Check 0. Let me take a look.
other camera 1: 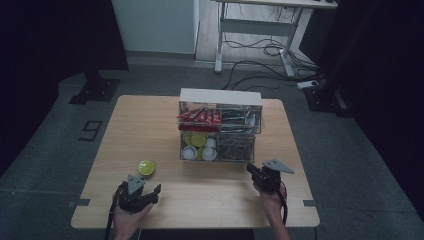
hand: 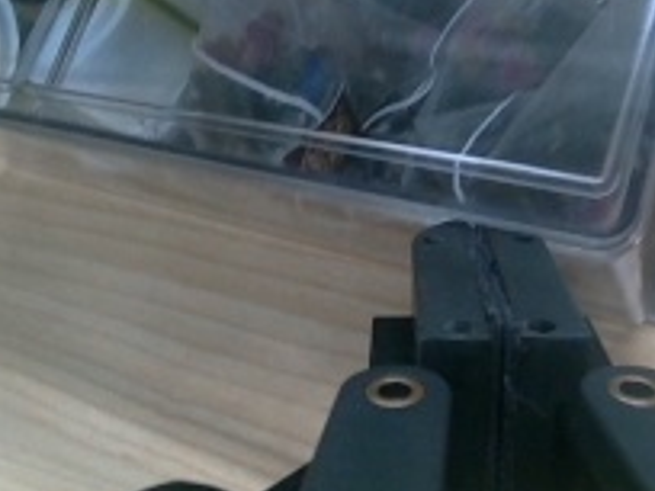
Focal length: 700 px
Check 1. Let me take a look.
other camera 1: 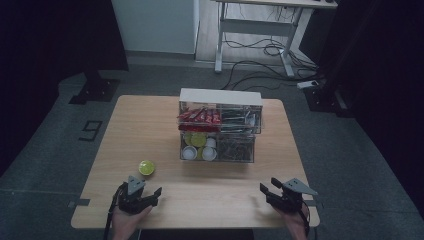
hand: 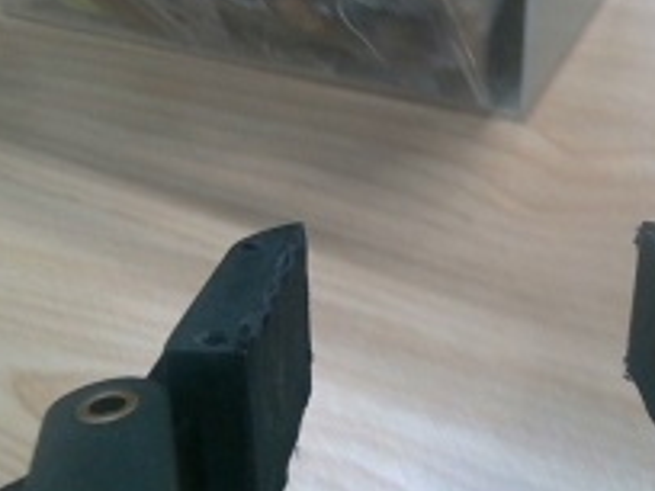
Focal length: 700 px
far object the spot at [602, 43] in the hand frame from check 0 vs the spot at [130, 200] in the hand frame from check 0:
The spot at [130, 200] in the hand frame from check 0
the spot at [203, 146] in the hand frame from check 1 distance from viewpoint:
9.3 inches
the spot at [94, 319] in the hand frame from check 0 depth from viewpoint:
8.8 inches
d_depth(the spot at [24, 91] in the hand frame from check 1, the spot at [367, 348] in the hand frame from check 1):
4.7 inches
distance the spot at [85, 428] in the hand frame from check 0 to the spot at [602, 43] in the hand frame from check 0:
6.4 inches
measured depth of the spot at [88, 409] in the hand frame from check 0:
7.9 inches
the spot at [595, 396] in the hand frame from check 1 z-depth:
5.6 inches
